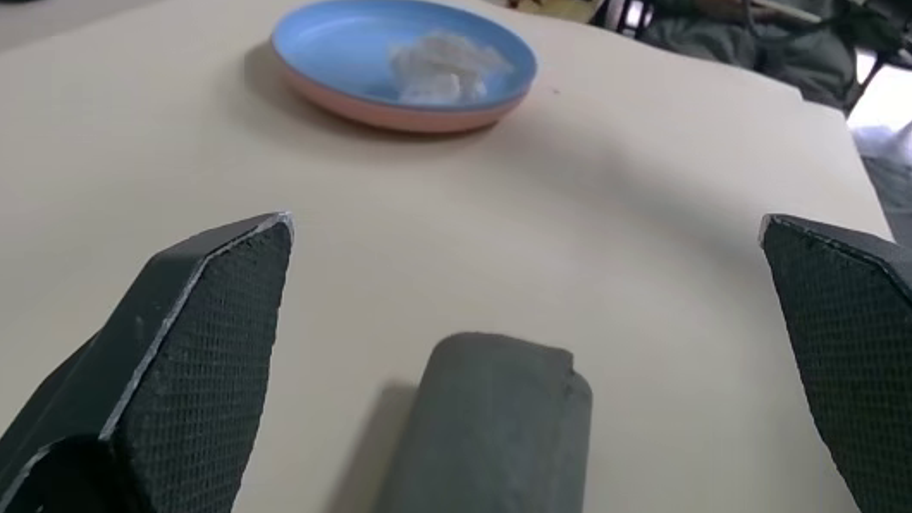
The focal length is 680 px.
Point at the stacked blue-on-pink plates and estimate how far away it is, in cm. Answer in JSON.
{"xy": [329, 52], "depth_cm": 52.3}
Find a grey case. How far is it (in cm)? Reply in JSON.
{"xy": [474, 475], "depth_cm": 20.4}
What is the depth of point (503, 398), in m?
0.230
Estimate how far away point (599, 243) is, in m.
0.380
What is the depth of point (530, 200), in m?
0.405
